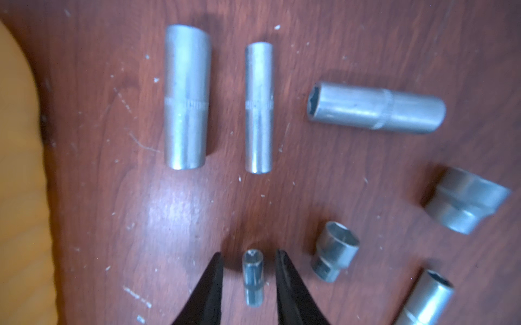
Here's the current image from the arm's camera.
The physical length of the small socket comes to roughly 30 mm.
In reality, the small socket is 10 mm wide.
